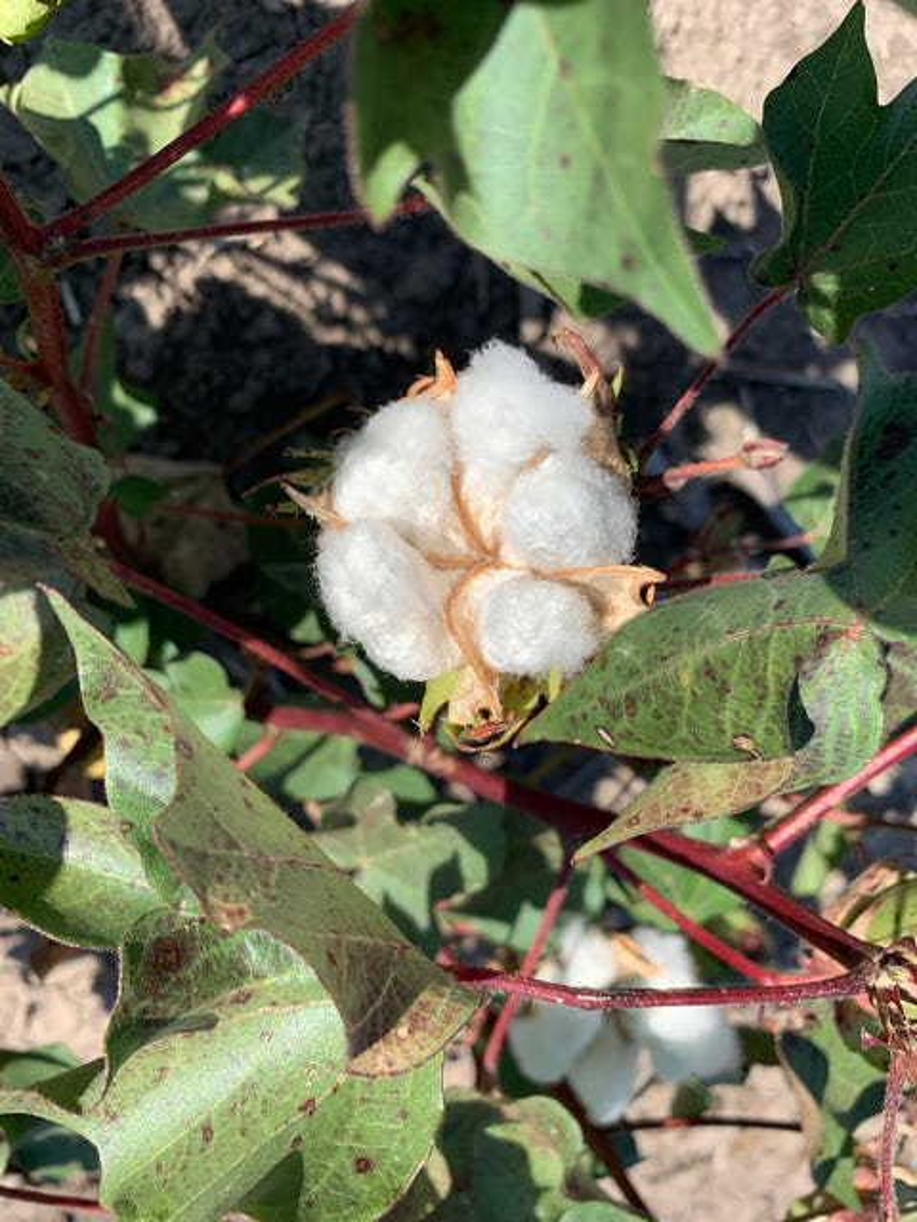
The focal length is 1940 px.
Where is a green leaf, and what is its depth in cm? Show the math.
Position in the image: (258, 865)
Edges: (52, 594), (438, 1049)
Span in the image = sqrt((438 - 52)**2 + (1049 - 594)**2) = 597 px
Real span ~ 11.1 cm
Depth = focal length * real span / span in the image = 1940 * 11.1 / 597 = 36.1 cm
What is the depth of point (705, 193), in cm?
62.6
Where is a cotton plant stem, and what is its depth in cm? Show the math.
Position in the image: (499, 785)
Edges: (109, 562), (866, 957)
Span in the image = sqrt((866 - 109)**2 + (957 - 562)**2) = 854 px
Real span ~ 21.9 cm
Depth = focal length * real span / span in the image = 1940 * 21.9 / 854 = 49.7 cm
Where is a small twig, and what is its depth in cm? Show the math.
Position in the image: (216, 233)
Edges: (44, 260), (426, 203)
Span in the image = sqrt((426 - 44)**2 + (260 - 203)**2) = 386 px
Real span ~ 8.1 cm
Depth = focal length * real span / span in the image = 1940 * 8.1 / 386 = 40.7 cm
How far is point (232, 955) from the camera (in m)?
0.382
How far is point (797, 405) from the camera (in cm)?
66.3
